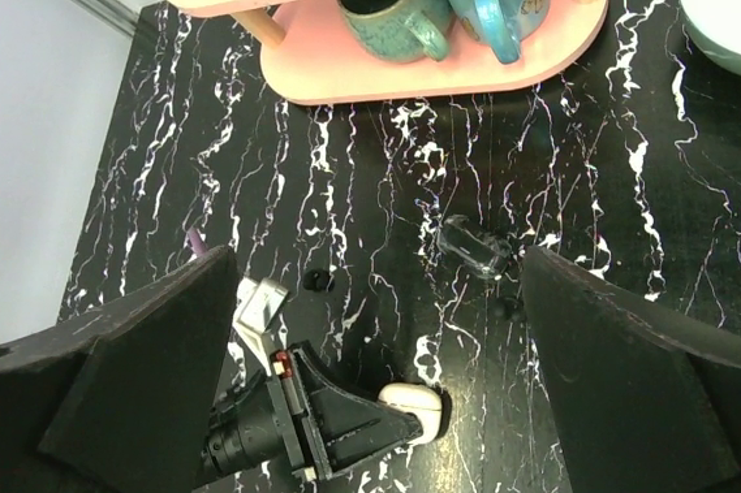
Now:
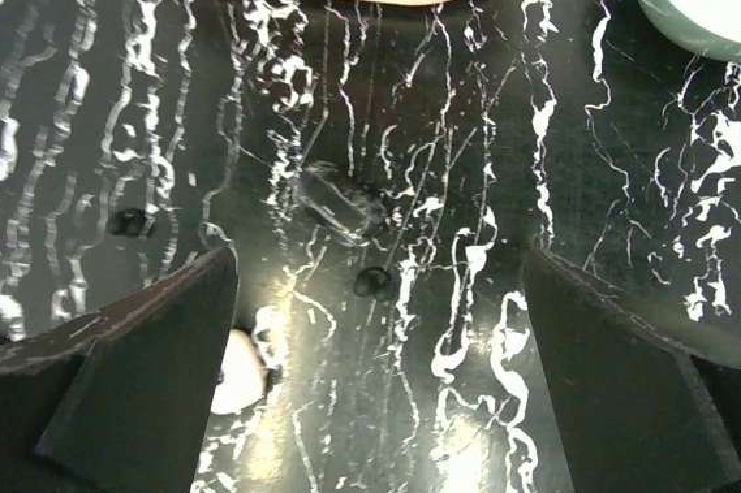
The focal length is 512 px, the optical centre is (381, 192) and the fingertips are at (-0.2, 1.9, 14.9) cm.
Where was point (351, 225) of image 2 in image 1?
[484, 261]
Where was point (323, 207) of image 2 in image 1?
[460, 248]
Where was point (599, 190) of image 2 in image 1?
[701, 210]
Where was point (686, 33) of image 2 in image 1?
out of view
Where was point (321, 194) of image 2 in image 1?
[458, 239]
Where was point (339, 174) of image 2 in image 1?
[471, 223]
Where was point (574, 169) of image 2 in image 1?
[674, 195]
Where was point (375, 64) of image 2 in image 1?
[492, 138]
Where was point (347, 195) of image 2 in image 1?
[478, 237]
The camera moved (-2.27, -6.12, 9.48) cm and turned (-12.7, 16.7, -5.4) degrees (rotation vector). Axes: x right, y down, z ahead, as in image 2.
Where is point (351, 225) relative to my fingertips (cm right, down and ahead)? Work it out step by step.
Same point in image 1: (484, 261)
Lens distortion: small
Corrected for the turn = (484, 261) rotated by (12.7, -16.7, 5.4) degrees = (331, 148)
Disparity in y = 148 − 225 = -77 px
Pixels from centre = 148 − 192 = -44 px
Depth = (focal length × move down − pixels from centre × move ahead) / disparity = (512 × (-6.12) − (-44) × 9.48) / (-77) = (-3133.44 − (-417.12)) / (-77) = -2716.32 / (-77) = 35.3 cm
Right of the camera = (x − centre x) × depth / focal length = (351 − 381) × 35.3 / 512 = -2.1 cm
Down from the camera = (y − centre y) × depth / focal length = (225 − 192) × 35.3 / 512 = 2.3 cm
Offset = (right, down, depth) − fingertips = (-2.1, 2.3, 35.3) − (-0.2, 1.9, 14.9) = (-1.9, 0.4, 20.4) cm
Between the fingers? no
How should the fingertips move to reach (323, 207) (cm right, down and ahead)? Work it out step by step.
Same point in image 1: (460, 248)
Lens distortion: small
Corrected for the turn = (460, 248) rotated by (12.7, -16.7, 5.4) degrees = (309, 133)
Disparity in y = 133 − 207 = -74 px
Pixels from centre = 133 − 192 = -59 px
Depth = (focal length × move down − pixels from centre × move ahead) / disparity = (512 × (-6.12) − (-59) × 9.48) / (-74) = (-3133.44 − (-559.32)) / (-74) = -2574.12 / (-74) = 34.8 cm
Right of the camera = (x − centre x) × depth / focal length = (323 − 381) × 34.8 / 512 = -3.9 cm
Down from the camera = (y − centre y) × depth / focal length = (207 − 192) × 34.8 / 512 = 1.0 cm
Offset = (right, down, depth) − fingertips = (-3.9, 1.0, 34.8) − (-0.2, 1.9, 14.9) = (-3.7, -0.9, 19.9) cm
Between the fingers? no
